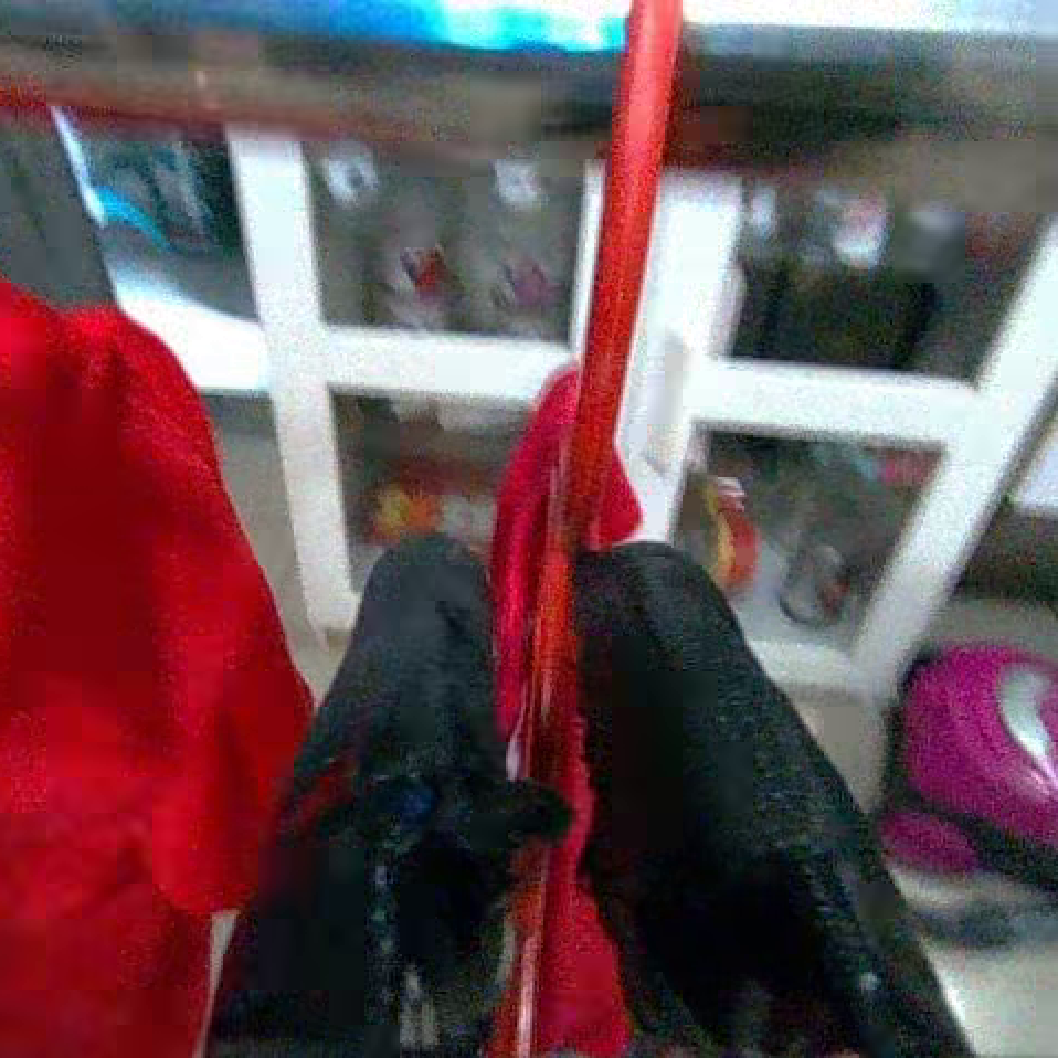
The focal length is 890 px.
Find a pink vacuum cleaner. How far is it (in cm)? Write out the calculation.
Pixel: (1028, 829)
Opposite edges: (1028, 654), (1028, 939)
Span in pixels = 939 − 654 = 285 px
Actual span ≈ 26.6 cm
Depth = focal length × actual span ÷ span in pixels = 890 × 26.6 ÷ 285 = 83.1 cm
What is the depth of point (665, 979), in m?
0.063
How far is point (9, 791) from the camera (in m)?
0.347
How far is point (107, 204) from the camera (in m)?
1.025
